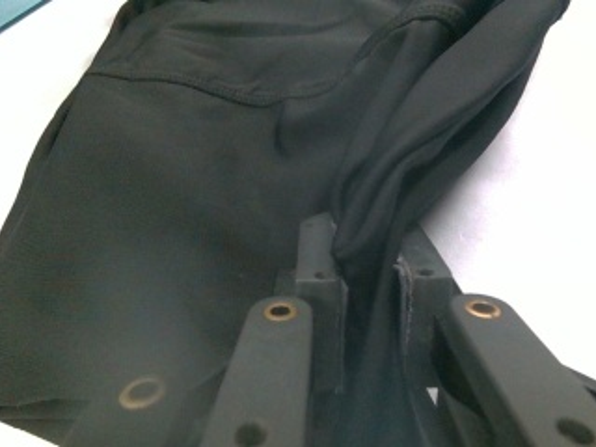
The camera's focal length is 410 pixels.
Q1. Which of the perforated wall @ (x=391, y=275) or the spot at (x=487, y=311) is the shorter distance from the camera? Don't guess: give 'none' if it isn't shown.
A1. none

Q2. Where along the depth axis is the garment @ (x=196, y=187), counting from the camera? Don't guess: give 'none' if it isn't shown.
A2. 15.2 cm

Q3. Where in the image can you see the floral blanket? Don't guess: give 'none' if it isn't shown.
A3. none

